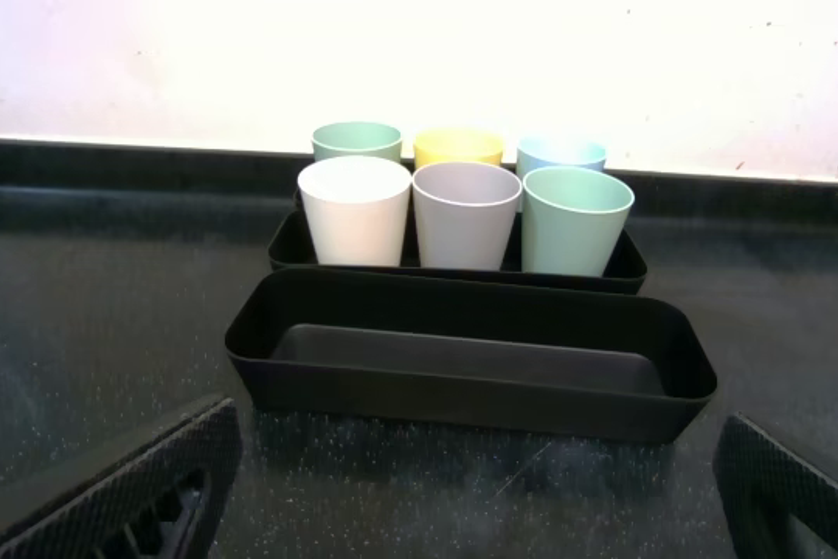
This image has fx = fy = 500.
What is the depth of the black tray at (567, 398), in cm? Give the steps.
Physical size: about 26.0 cm
Edges: (227, 332), (714, 374)
Apparent size = sqrt((714 - 227)^2 + (374 - 332)^2) = 489 px
Distance = focal length * physical size / apparent size = 500 * 26.0 / 489 = 26.6 cm
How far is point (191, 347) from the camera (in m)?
0.32
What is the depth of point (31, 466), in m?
0.24
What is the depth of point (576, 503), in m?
0.24
